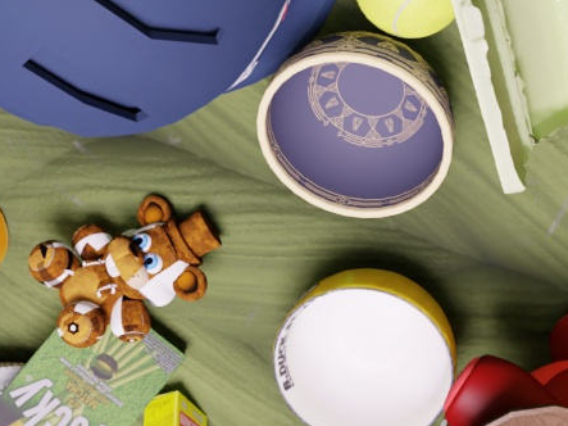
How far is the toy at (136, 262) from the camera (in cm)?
76.2
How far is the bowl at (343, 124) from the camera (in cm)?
68.6
